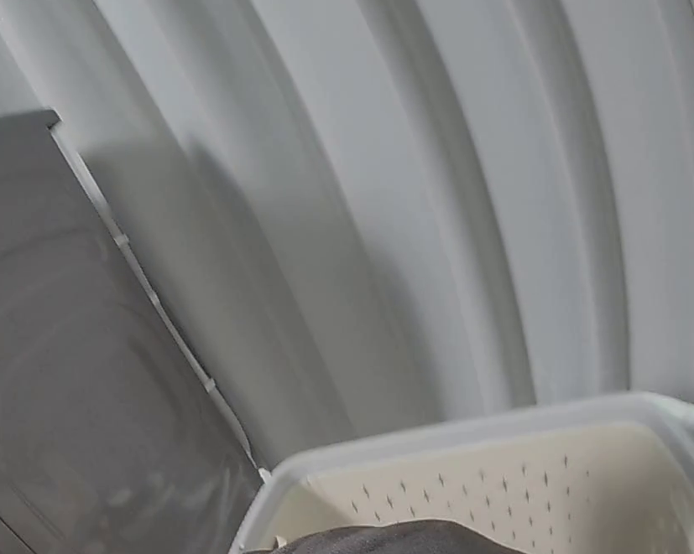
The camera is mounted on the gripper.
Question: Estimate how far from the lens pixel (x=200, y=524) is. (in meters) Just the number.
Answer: 0.50

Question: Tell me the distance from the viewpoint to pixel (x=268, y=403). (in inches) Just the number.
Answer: 31

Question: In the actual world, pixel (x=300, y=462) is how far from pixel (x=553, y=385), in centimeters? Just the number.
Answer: 52

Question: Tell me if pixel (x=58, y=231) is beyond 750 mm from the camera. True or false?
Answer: false

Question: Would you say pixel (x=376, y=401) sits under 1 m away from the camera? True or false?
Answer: true

